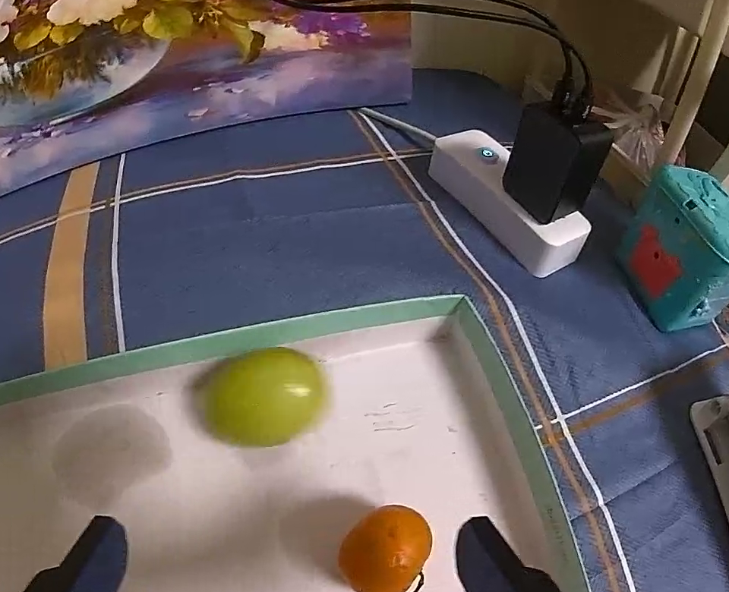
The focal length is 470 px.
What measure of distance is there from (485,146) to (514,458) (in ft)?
0.708

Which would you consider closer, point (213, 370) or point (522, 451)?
point (522, 451)

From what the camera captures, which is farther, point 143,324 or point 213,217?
point 213,217

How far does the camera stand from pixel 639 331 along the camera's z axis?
25.6cm

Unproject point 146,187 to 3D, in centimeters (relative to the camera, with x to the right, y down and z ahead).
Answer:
(-14.7, -8.2, 29.7)

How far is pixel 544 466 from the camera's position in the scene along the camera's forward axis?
16.6cm

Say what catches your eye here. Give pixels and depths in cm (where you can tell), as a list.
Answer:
- flower painting (25, 50): 24.7 cm
- white power strip (511, 202): 27.6 cm
- green fruit (264, 395): 17.2 cm
- teal box (689, 251)
- orange (386, 552): 13.4 cm

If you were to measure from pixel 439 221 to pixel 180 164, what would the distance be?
188 mm

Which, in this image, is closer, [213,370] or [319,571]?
[319,571]

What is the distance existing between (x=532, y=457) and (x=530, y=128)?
170 millimetres

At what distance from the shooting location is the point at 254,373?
176mm

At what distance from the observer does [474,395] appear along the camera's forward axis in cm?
21.0

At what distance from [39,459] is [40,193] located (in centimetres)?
23.2

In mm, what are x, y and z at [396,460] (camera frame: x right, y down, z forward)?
(15, 69, 189)

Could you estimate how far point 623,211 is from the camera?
343 mm

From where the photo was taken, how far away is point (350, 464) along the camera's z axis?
0.186m

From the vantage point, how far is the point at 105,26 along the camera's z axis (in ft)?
0.876

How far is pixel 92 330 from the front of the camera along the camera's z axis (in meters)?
0.214
